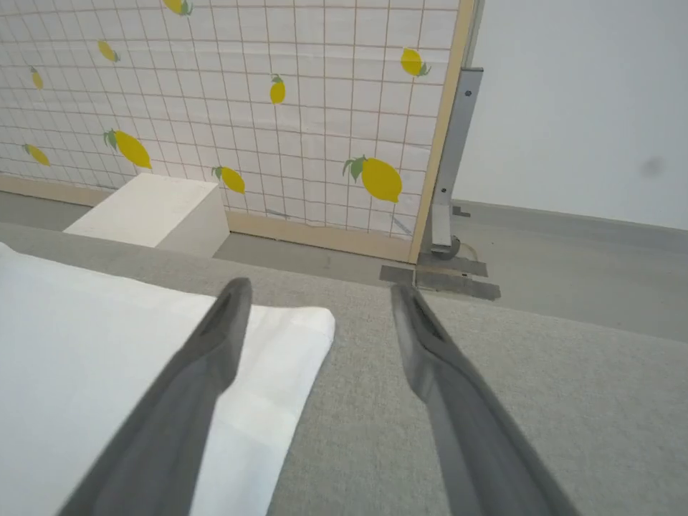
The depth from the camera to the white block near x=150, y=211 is 28.2 inches.
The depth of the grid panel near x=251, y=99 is 26.0 inches.
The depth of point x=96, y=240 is 12.4 inches.
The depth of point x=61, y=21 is 24.7 inches.
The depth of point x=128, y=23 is 23.9 inches.
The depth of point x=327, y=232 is 32.4 inches.
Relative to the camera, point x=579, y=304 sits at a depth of 29.7 inches.
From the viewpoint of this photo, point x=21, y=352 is 7.8 inches away.
